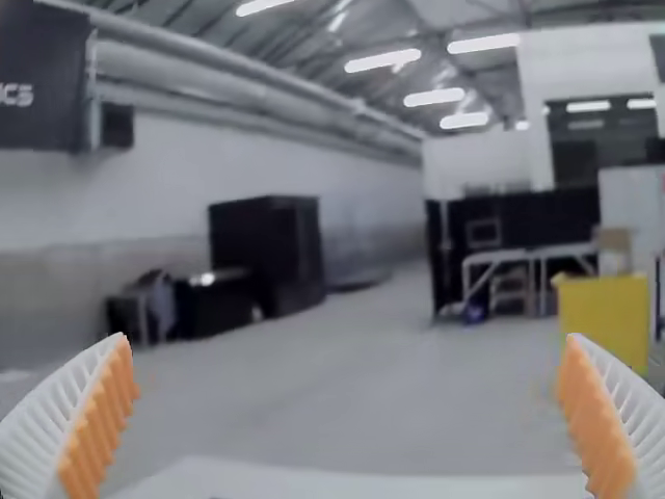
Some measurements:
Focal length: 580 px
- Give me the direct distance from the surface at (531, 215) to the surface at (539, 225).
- approximately 0.10 m
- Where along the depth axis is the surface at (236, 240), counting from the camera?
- approximately 4.35 m
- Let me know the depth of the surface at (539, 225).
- approximately 4.42 m
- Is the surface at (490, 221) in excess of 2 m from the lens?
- yes
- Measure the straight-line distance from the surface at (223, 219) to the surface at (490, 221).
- approximately 2.14 m
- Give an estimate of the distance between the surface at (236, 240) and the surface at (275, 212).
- approximately 0.38 m
